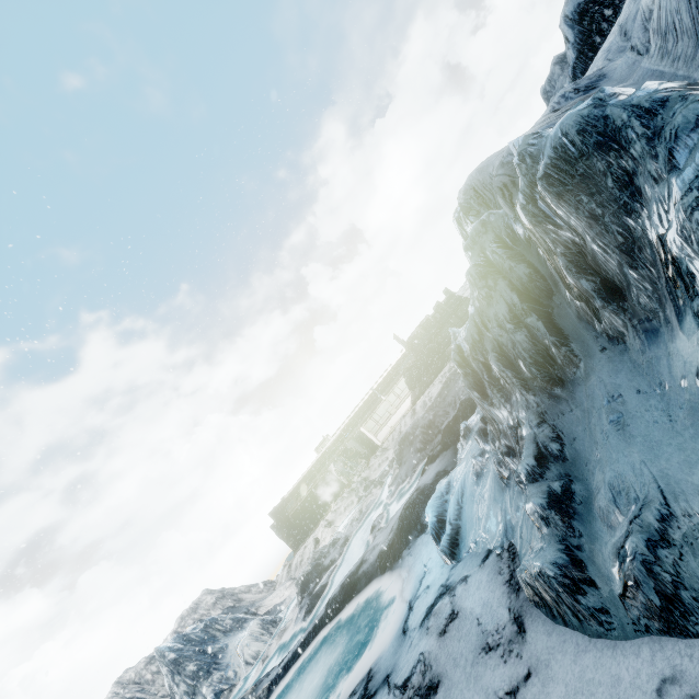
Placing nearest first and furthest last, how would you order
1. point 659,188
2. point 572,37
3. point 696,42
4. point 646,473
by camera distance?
point 659,188 < point 646,473 < point 696,42 < point 572,37

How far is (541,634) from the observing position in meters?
4.62

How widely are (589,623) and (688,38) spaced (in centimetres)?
771

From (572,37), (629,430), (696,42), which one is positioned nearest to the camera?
(629,430)

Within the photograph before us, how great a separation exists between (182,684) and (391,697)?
24.8 metres

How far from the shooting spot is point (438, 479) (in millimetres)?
12613

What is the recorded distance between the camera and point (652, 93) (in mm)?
3055

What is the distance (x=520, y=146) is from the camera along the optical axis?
4558 mm

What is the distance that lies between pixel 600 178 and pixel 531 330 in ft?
7.11

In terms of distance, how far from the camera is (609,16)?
12.1 m

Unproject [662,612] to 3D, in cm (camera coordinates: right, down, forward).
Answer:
(300, 252, 335)

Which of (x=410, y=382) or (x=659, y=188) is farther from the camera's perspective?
(x=410, y=382)

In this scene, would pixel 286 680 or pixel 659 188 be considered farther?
pixel 286 680

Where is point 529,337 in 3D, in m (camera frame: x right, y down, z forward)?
(2.68, -0.17, 5.19)

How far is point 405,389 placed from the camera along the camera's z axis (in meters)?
37.4

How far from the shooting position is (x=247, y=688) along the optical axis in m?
18.1

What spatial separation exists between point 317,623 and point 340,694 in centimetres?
578

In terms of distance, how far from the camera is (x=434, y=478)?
12.9m

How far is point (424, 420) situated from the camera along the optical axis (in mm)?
21102

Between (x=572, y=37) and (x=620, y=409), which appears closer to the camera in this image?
(x=620, y=409)

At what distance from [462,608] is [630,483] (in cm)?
417

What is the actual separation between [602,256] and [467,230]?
4462 mm

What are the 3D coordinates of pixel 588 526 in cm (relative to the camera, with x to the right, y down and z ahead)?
(282, 208, 412)
